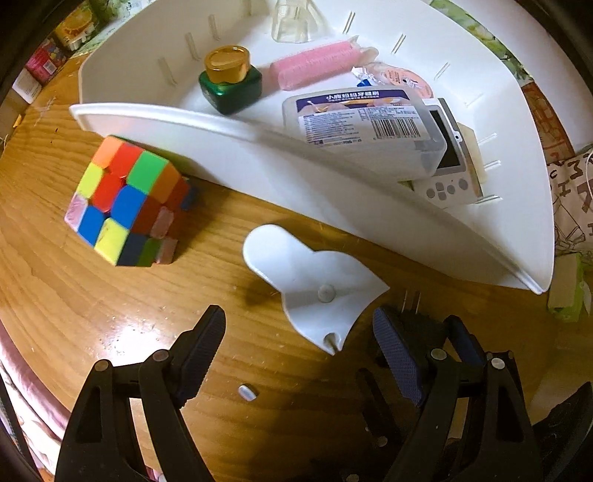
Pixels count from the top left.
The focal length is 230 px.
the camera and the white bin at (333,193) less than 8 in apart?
yes

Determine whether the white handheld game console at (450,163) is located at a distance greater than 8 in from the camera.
no

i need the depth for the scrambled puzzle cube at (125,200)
Roughly 3.2 in from the viewpoint.

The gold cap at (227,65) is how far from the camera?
It's about 4.1 in away.

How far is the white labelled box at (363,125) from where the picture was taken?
Depth: 4.2 in.

